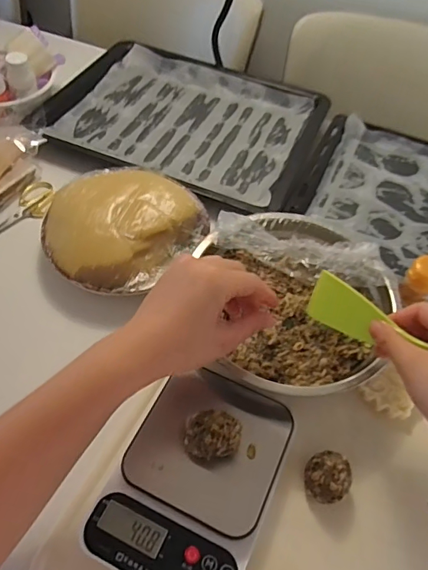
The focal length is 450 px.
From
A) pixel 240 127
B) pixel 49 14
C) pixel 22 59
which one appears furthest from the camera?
pixel 49 14

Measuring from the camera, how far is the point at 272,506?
15.47 inches

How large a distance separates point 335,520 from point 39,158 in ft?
1.80

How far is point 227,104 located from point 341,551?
643 millimetres

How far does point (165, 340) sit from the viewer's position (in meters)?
0.33

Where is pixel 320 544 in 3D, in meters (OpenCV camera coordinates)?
(0.090, 0.219, 0.383)

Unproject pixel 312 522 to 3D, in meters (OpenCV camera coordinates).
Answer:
(0.085, 0.205, 0.391)

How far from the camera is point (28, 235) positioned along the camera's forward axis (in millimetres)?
580

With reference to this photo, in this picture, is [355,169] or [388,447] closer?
[388,447]

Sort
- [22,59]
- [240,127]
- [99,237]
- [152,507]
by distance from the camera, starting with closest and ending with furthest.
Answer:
[152,507]
[99,237]
[22,59]
[240,127]

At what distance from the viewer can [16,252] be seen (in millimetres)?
574

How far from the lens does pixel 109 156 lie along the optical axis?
2.122 feet

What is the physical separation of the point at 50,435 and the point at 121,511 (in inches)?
4.50

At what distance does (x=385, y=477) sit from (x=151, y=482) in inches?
8.38

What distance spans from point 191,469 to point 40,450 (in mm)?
135

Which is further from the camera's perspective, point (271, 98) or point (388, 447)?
point (271, 98)

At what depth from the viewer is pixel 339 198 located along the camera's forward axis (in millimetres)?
635

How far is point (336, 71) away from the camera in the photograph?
83.8 cm

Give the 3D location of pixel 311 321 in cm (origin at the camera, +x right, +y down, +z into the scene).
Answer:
(9.7, 3.7, 45.2)

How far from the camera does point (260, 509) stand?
365 mm

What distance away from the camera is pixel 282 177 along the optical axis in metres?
0.62

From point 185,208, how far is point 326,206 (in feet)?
0.68

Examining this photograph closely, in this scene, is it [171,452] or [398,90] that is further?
[398,90]
